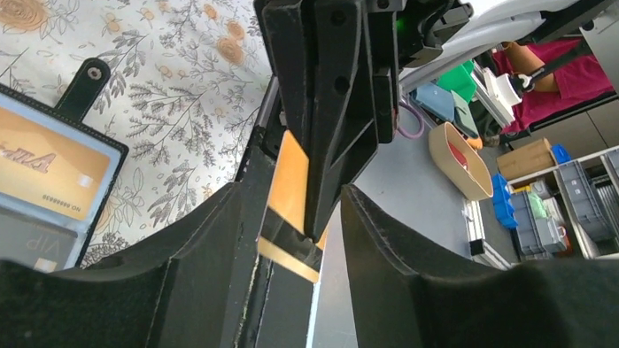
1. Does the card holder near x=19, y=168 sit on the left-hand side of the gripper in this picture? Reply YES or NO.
YES
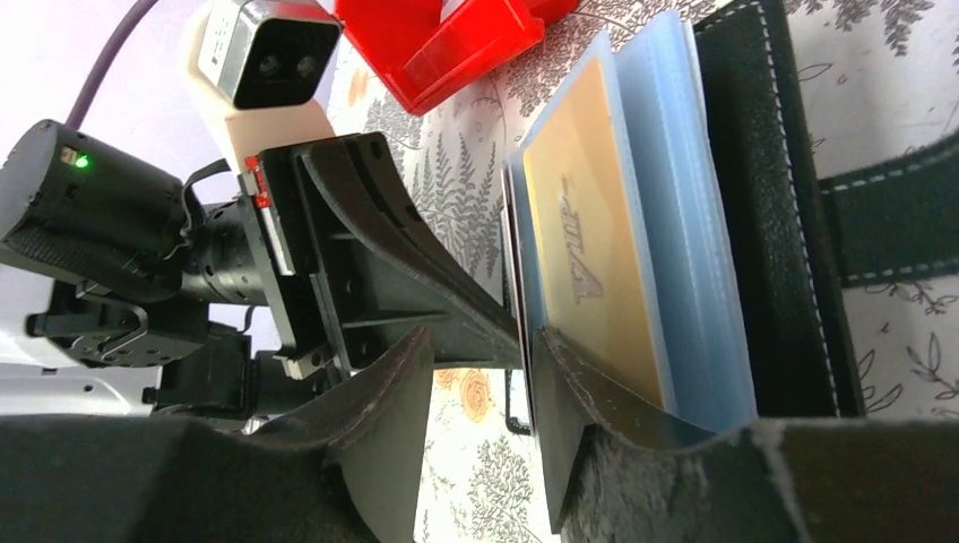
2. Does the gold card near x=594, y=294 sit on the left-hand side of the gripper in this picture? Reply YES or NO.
NO
